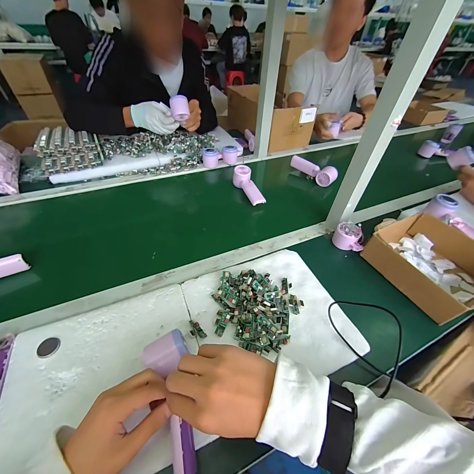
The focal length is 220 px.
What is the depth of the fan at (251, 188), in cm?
68.8
